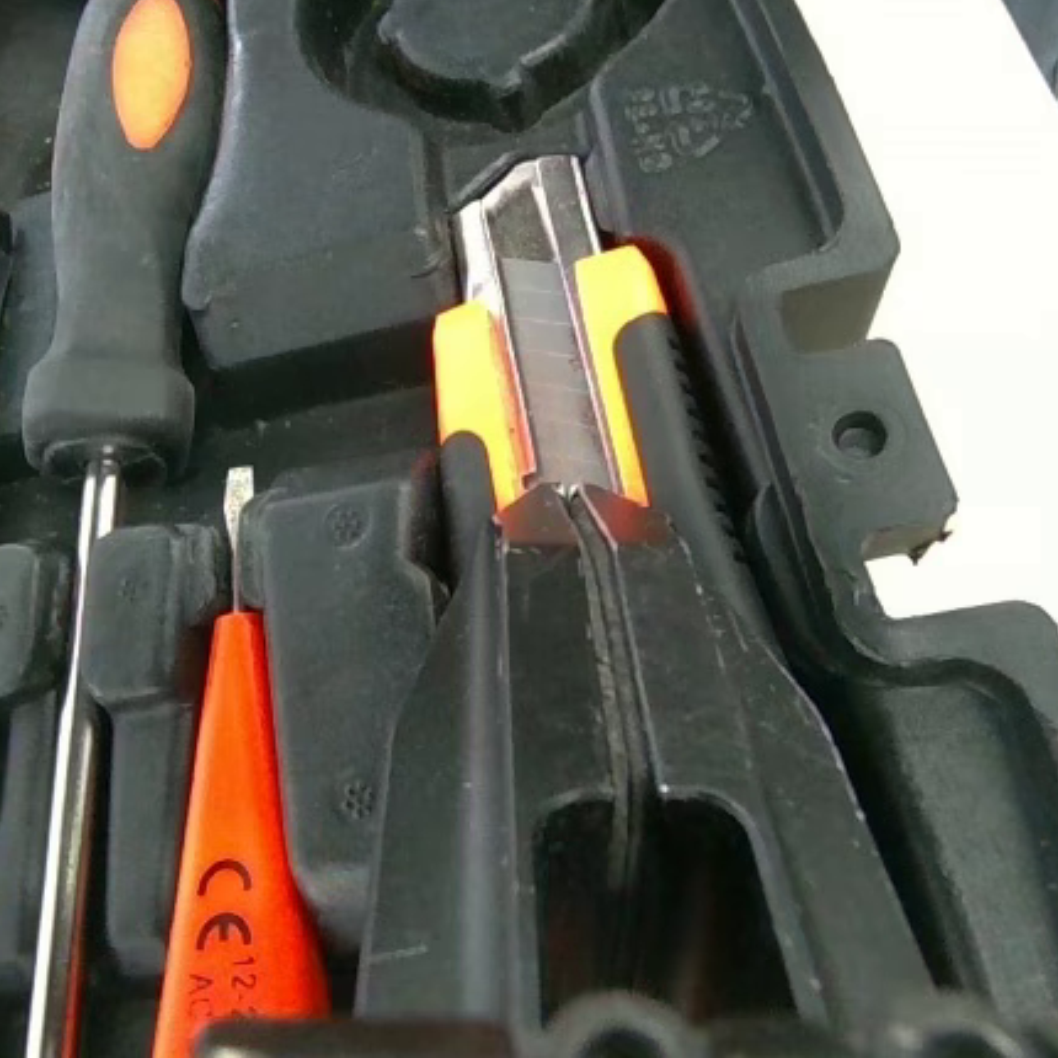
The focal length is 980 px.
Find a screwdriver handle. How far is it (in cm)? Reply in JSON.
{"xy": [109, 392], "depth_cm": 12.2}
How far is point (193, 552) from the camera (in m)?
0.113
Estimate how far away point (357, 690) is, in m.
0.099
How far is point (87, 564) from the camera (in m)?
0.117
